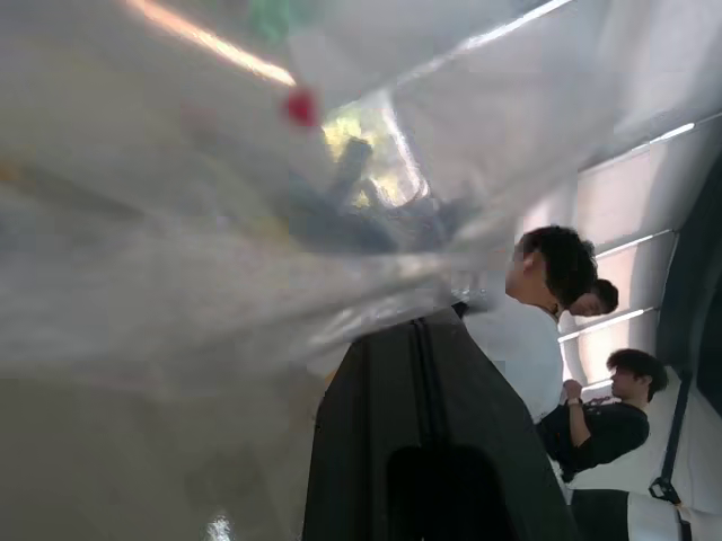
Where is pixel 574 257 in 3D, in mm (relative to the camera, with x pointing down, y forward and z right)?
(-35, 948, 457)

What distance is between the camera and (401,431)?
0.06 metres

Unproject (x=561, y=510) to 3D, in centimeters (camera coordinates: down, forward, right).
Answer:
(3.0, 5.6, 2.6)

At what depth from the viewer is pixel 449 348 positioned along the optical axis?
0.08m

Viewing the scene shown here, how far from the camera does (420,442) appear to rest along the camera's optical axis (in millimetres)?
62

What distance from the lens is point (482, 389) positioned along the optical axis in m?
0.07

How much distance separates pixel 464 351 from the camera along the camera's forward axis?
0.08m

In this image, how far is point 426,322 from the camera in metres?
0.08

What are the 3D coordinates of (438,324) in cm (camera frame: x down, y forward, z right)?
(0.9, 8.3, 1.4)

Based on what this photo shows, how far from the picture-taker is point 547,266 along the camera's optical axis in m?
0.94

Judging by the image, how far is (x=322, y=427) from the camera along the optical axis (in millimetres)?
72

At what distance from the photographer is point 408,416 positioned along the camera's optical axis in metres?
0.07
